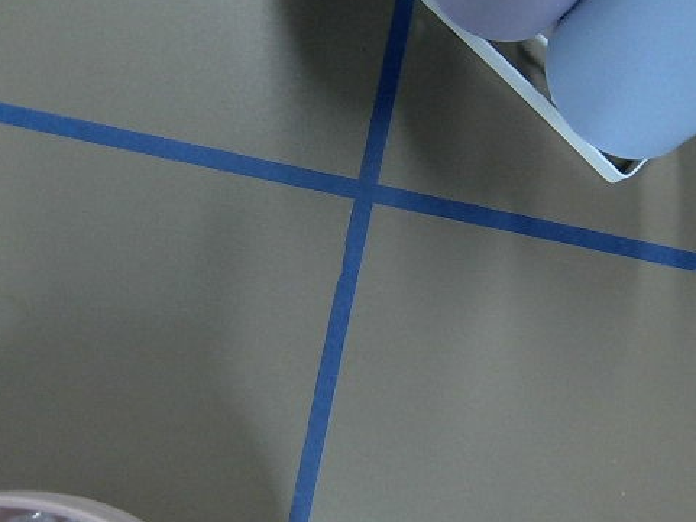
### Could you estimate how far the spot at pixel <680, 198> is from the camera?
36.6cm, roughly.

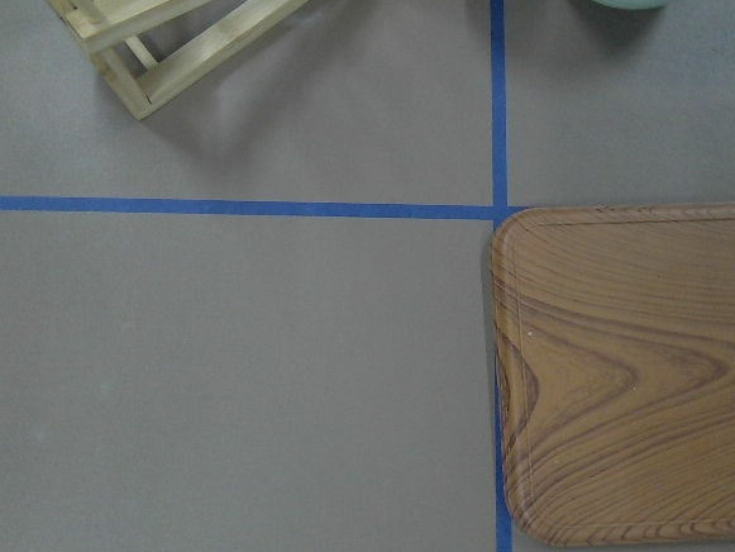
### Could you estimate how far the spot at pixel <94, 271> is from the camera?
38.7cm, roughly.

